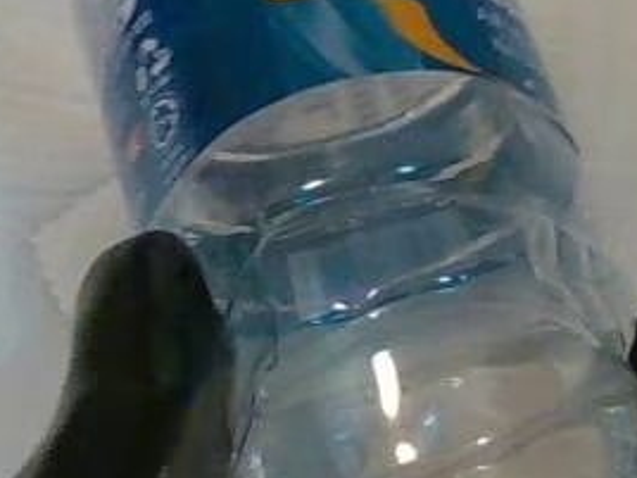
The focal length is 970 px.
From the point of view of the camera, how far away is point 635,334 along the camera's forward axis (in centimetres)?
10.1

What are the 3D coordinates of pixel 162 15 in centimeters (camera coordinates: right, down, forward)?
(-1.8, -2.6, 11.5)

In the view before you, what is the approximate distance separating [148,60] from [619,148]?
67 millimetres

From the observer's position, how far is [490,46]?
0.114 meters

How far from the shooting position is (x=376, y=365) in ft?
0.347

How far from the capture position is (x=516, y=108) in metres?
0.111

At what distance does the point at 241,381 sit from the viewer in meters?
0.107

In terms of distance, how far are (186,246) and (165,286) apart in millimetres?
12

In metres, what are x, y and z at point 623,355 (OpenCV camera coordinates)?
(0.033, 0.013, 0.105)

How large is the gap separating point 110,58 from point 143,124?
11 mm

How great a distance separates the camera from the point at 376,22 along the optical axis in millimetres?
110

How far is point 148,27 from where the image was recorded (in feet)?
0.381

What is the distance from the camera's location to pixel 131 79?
0.389 ft

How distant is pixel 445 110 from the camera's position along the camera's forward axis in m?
0.109

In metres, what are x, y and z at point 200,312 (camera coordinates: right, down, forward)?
(-0.012, 0.007, 0.096)
